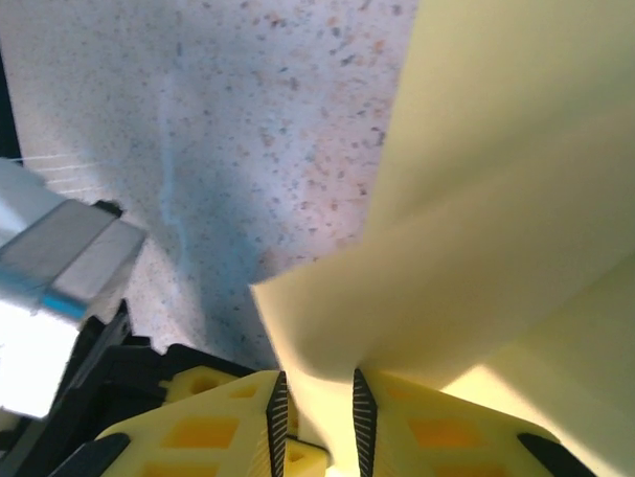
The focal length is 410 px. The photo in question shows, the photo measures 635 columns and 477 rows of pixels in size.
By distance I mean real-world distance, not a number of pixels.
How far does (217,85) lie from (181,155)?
46 mm

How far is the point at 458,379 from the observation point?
0.105 metres

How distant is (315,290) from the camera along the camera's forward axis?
11.9 centimetres

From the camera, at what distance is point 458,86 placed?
0.283 ft

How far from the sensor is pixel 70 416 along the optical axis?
0.405 ft

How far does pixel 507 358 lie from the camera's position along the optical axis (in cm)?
9.3

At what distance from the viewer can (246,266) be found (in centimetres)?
16.6

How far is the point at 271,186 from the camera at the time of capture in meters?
0.142

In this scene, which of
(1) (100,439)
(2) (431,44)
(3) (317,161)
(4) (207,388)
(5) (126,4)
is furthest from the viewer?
(5) (126,4)

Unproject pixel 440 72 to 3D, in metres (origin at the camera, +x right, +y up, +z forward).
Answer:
(0.027, 0.036, 0.088)

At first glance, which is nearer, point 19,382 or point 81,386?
point 19,382

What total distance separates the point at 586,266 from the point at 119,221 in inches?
4.52

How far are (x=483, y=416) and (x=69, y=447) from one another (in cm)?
11.7

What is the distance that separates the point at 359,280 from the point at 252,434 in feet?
0.170

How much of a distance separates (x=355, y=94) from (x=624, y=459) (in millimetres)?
99

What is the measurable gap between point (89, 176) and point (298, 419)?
0.248 m

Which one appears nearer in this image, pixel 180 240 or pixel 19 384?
pixel 19 384

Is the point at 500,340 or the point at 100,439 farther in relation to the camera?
the point at 500,340

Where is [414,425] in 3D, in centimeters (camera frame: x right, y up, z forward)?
(1.6, -3.1, 6.8)

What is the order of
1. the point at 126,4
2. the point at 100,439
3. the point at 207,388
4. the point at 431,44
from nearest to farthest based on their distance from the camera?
the point at 100,439 → the point at 431,44 → the point at 207,388 → the point at 126,4

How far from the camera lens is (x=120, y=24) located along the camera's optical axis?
0.655 feet

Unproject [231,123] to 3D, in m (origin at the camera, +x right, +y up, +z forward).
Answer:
(-0.032, 0.042, 0.150)

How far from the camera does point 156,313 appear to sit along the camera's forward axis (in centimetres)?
26.1
